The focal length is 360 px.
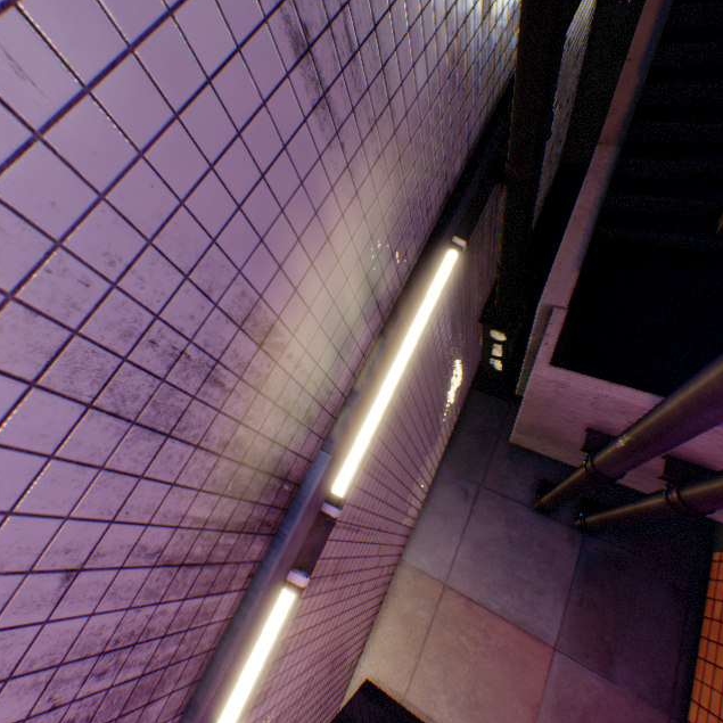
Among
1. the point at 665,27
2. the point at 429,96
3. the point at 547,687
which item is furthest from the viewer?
the point at 547,687

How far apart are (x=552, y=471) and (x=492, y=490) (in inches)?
37.4

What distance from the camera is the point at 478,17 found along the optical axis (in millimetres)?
2199

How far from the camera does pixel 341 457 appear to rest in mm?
2163

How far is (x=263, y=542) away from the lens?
1864 mm

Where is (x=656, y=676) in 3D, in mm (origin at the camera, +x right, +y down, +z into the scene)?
(3529, 3772, 4362)

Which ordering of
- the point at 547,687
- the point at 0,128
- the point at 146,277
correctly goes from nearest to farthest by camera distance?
the point at 0,128 < the point at 146,277 < the point at 547,687

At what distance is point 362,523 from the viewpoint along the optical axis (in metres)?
3.30

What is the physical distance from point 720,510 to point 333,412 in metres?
3.92

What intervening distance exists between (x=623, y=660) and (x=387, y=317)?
5.45 meters

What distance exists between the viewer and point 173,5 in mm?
807

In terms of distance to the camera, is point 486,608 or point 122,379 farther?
point 486,608

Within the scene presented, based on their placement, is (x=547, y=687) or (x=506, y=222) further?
(x=547, y=687)

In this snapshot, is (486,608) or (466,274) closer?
(466,274)

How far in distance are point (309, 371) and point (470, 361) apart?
4534 millimetres

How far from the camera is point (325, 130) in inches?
52.9

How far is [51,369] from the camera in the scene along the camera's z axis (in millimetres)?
816

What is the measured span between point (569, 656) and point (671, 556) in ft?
6.12

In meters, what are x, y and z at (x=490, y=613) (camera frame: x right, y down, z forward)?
(1.79, 3.48, 5.05)

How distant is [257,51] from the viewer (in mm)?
1016

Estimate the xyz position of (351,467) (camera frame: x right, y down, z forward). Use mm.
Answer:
(-65, 699, 2401)

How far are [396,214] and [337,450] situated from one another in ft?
4.52

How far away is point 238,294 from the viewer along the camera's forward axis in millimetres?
1221
